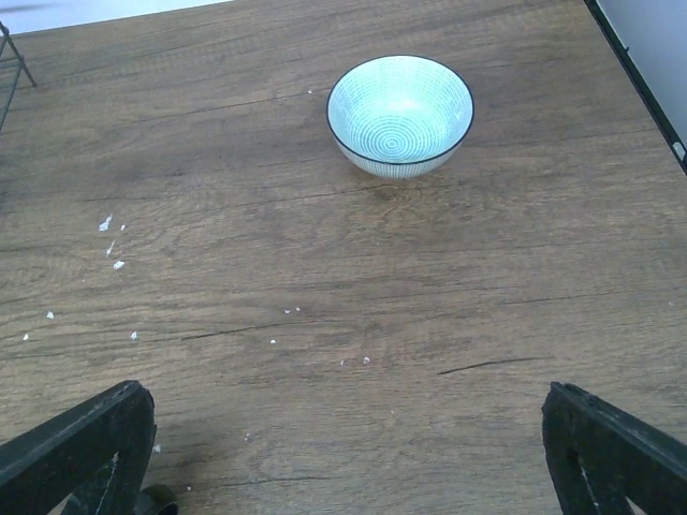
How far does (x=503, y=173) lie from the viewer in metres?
0.356

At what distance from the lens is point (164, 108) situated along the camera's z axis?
420mm

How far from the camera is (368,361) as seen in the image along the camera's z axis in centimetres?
29.8

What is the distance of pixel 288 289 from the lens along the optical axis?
1.072 feet

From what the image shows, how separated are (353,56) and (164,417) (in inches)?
14.79

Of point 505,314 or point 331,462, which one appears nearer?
point 331,462

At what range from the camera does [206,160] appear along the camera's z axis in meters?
0.388

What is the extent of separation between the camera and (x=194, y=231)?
0.356m

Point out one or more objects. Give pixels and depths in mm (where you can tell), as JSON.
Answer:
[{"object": "bowl", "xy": [399, 113], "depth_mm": 365}, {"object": "rack", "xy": [11, 59]}]

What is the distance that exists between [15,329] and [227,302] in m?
0.172

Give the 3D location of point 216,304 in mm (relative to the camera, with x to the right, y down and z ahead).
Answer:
(-97, 36, 326)

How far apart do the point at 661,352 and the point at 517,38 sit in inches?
12.75

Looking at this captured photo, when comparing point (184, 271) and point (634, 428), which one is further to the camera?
point (184, 271)

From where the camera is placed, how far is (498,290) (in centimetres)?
31.3

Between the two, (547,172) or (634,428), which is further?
(547,172)

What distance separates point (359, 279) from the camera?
326 millimetres

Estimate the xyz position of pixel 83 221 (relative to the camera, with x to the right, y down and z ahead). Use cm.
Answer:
(-23.0, -3.2, 36.9)

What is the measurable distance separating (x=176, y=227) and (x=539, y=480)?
0.328 metres
